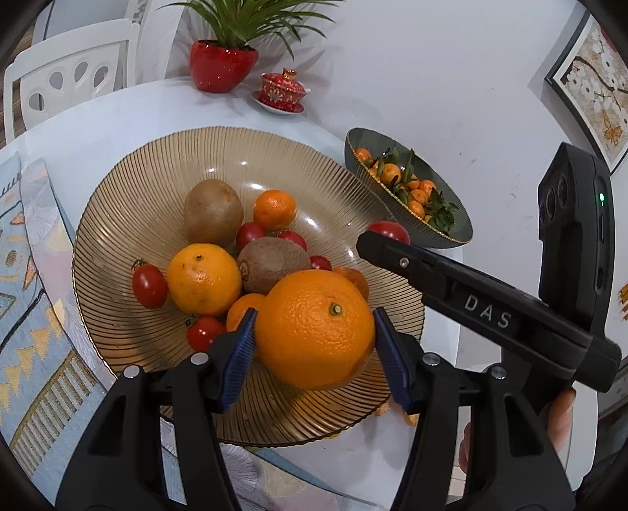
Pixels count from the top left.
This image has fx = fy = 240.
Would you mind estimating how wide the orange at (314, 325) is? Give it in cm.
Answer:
5.1
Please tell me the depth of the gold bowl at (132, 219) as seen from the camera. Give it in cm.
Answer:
15.1
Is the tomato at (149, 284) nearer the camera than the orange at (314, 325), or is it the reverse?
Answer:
orange
